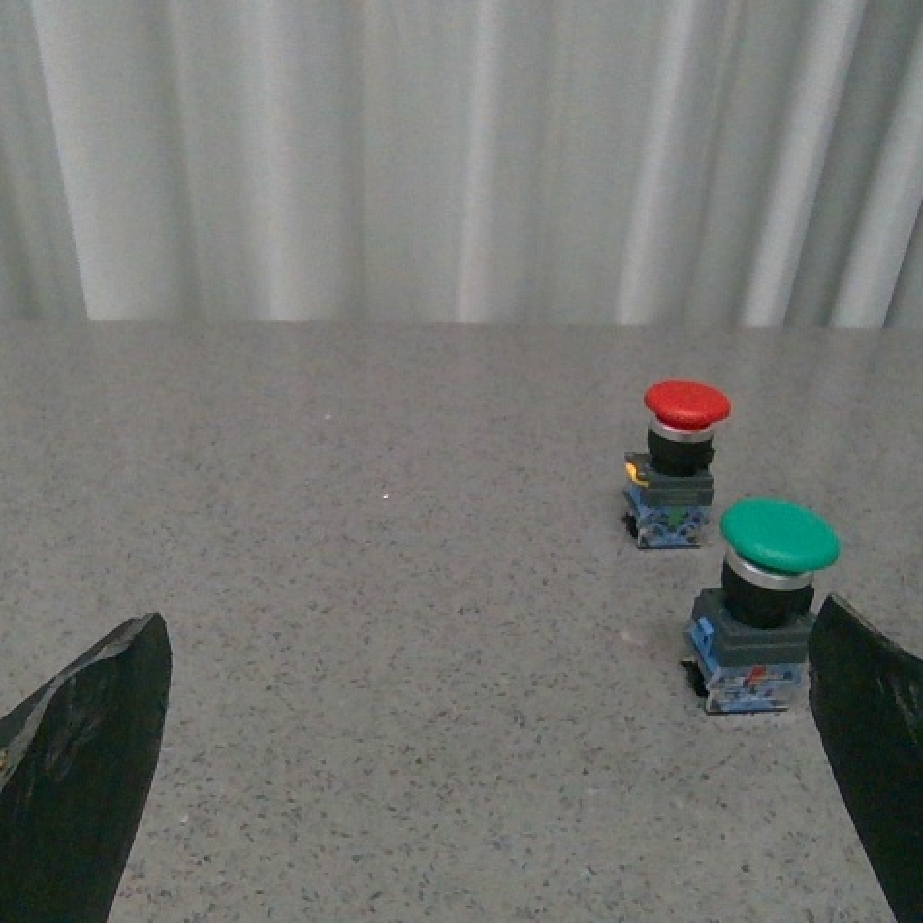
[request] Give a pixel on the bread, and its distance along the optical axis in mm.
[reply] I can't spot any bread.
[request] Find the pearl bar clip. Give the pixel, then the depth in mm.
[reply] I can't answer that: there isn't a pearl bar clip in the photo.
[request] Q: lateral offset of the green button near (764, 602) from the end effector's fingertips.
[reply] Something like 114mm to the right.
